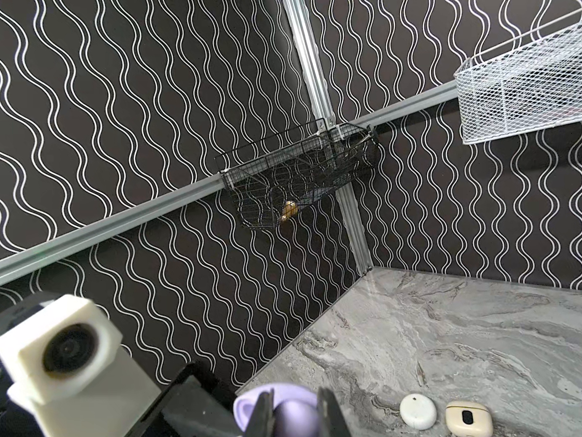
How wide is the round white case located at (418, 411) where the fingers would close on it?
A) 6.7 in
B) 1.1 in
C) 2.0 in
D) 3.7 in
C)
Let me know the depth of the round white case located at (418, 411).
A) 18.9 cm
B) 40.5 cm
B)
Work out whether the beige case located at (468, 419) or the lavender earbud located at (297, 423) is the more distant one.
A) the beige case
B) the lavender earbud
A)
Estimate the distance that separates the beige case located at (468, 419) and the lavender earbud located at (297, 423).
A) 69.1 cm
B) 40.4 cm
B)
